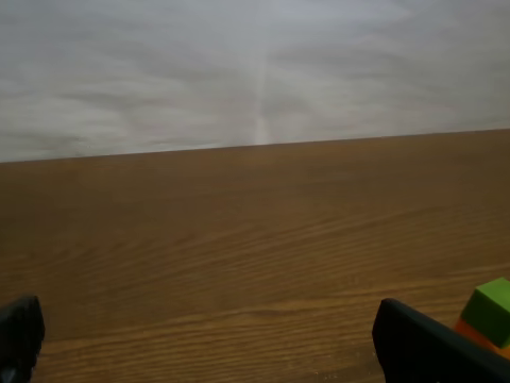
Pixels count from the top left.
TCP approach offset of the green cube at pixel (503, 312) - 8.8 cm.
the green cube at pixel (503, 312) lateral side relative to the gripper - Right.
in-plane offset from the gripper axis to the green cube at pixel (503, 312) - Right by 18.0 cm / down by 8.3 cm.
